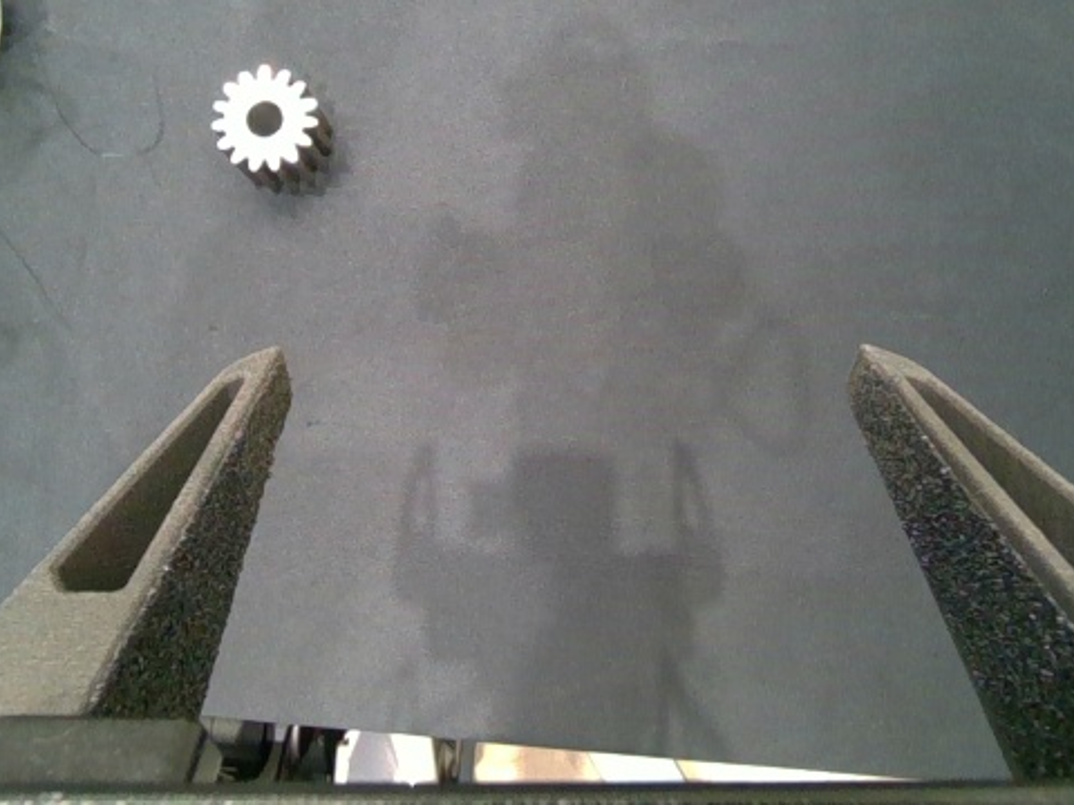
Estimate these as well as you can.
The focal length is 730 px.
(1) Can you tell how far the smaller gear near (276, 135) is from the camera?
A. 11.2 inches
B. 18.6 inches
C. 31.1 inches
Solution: A
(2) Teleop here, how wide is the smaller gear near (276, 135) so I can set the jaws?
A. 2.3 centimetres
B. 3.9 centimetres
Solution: B
